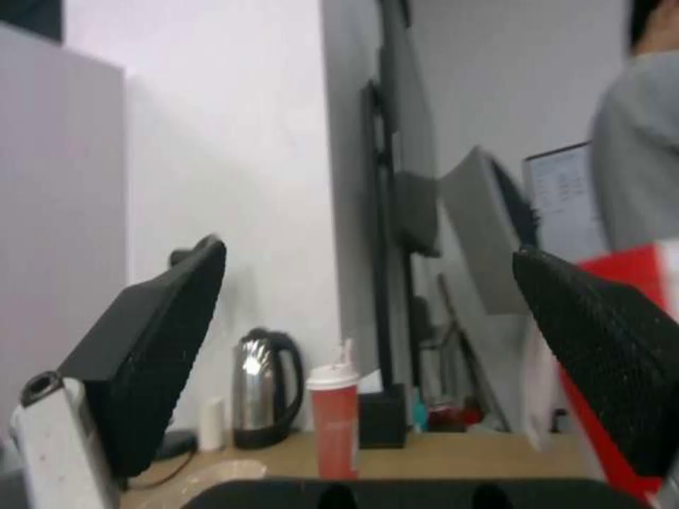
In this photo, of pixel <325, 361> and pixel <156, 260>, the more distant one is pixel <156, 260>.
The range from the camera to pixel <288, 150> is 1.07 m.
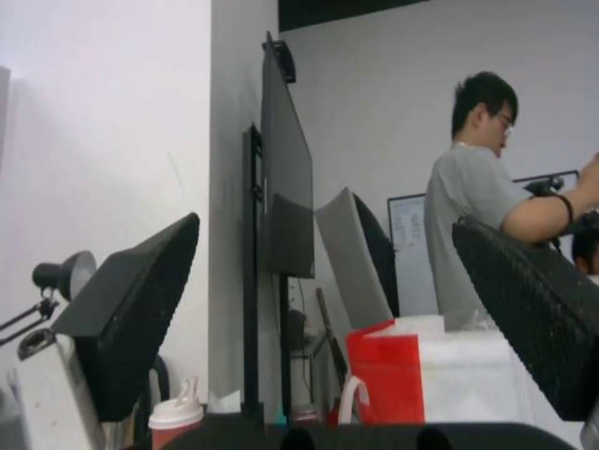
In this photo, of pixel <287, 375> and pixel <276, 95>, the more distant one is pixel <287, 375>.
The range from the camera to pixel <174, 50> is 1.08 m.
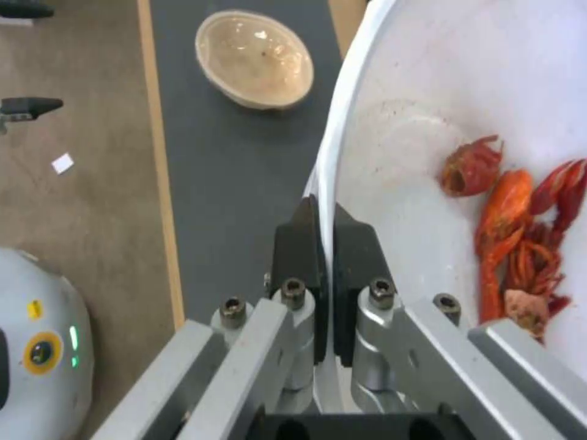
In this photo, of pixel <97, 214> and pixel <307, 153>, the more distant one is pixel <97, 214>.
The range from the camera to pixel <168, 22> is 0.58 m.
